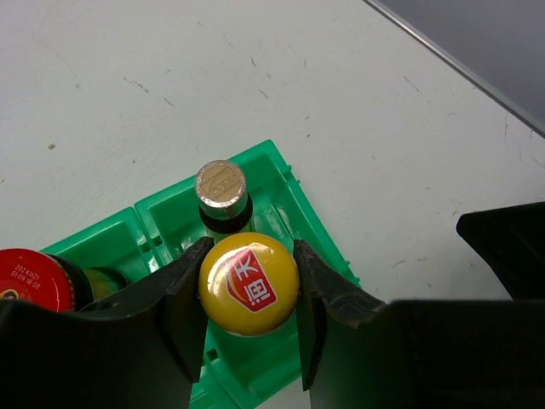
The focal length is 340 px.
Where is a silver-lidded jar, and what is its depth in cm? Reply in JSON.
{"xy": [226, 206], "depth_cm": 17.7}
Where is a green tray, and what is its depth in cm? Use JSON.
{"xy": [159, 225], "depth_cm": 25.4}
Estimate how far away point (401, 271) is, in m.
0.328
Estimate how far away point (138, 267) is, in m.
0.311
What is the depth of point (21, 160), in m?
0.336
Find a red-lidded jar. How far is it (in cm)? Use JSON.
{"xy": [46, 280], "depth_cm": 17.8}
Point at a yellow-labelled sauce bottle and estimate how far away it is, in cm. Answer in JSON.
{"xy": [249, 277], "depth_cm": 10.3}
